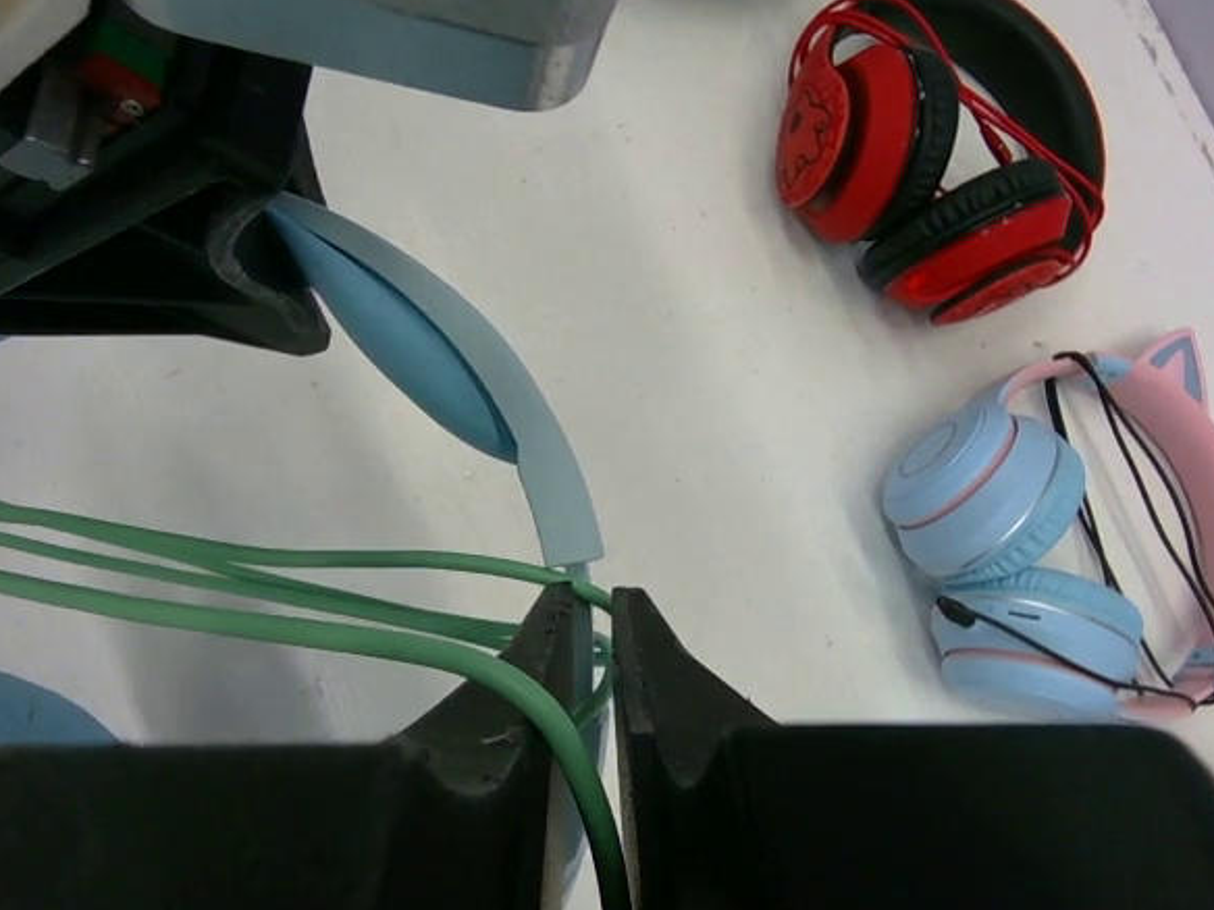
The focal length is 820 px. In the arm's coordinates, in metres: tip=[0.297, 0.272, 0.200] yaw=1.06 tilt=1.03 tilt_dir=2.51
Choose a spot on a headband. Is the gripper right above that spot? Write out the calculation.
Headband: at (1158, 387)
Where the gripper would land: (591, 599)
Error right in the image ≈ 0.331 m
Error up in the image ≈ 0.110 m
Image right, in the arm's axes = (cos(yaw), sin(yaw)) = (cos(1.06), sin(1.06)) = (0.489, 0.872)
Image up, in the arm's axes = (-sin(yaw), cos(yaw)) = (-0.872, 0.489)
Move = error right × image right + error up × image up = 0.331 × (0.489, 0.872) + 0.110 × (-0.872, 0.489) = (0.066, 0.342) m
Goal = tip + move = (0.297, 0.272) + (0.066, 0.342) = (0.363, 0.614) m
Length of the move = √(0.066² + 0.342²) = 0.348 m
Lined up (within 0.02 m)? 0.348 ≥ 0.02, so no
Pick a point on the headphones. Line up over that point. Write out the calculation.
Headphones: at (867, 134)
Where the gripper would land: (591, 599)
Error right in the image ≈ 0.148 m
Error up in the image ≈ 0.199 m
Image right, in the arm's axes = (cos(yaw), sin(yaw)) = (cos(1.06), sin(1.06)) = (0.489, 0.872)
Image up, in the arm's axes = (-sin(yaw), cos(yaw)) = (-0.872, 0.489)
Move = error right × image right + error up × image up = 0.148 × (0.489, 0.872) + 0.199 × (-0.872, 0.489) = (-0.101, 0.226) m
Goal = tip + move = (0.297, 0.272) + (-0.101, 0.226) = (0.196, 0.498) m
Length of the move = √((-0.101)² + 0.226²) = 0.248 m
Lined up before the move (within 0.02 m)? 0.248 ≥ 0.02, so no
